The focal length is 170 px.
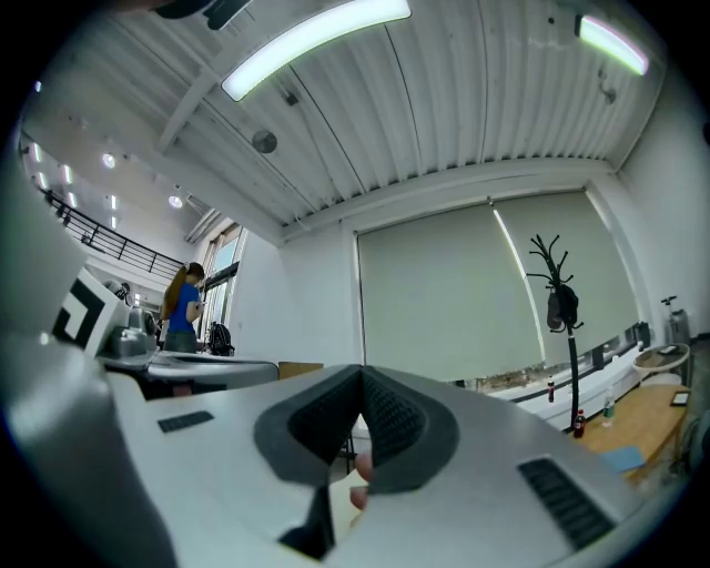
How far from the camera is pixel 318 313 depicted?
1844 mm

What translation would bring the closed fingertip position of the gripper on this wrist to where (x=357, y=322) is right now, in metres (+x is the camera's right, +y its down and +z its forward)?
(-0.015, 0.341, 1.642)

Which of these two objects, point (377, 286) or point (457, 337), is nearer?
point (457, 337)

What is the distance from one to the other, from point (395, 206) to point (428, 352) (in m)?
1.671

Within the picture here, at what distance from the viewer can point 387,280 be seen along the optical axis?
6.048 feet

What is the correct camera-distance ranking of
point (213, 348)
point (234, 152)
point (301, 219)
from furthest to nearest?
point (301, 219) > point (213, 348) > point (234, 152)

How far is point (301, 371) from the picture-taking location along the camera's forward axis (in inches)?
65.28

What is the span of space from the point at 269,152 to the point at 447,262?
1903mm

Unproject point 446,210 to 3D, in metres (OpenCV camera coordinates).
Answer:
(1.036, -0.896, 1.785)

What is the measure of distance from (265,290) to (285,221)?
109.7 centimetres

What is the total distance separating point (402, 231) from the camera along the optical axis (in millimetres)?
1951

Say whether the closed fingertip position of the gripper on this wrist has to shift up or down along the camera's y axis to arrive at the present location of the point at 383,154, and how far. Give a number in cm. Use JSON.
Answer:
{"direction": "up", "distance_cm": 144.3}

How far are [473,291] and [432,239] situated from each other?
718 millimetres

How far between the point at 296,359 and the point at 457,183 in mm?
2739

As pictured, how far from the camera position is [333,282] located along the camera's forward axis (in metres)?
1.894

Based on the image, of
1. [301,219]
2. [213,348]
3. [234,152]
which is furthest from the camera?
[301,219]

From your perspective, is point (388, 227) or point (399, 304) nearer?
point (399, 304)

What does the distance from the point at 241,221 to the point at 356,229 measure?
5.118 feet

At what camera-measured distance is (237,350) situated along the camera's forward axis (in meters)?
2.289

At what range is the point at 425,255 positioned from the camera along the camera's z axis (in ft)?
5.721

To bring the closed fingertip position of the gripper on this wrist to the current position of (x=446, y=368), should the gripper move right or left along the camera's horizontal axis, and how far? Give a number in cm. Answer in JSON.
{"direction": "right", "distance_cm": 79.7}

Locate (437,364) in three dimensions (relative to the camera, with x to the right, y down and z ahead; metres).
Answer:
(0.717, 0.733, 1.387)

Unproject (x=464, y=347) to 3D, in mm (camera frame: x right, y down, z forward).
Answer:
(951, 573, 1338)

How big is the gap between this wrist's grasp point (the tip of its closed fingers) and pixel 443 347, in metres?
1.612

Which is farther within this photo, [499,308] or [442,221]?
[442,221]

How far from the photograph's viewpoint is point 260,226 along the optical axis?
2069 millimetres

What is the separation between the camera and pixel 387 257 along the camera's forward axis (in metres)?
1.926
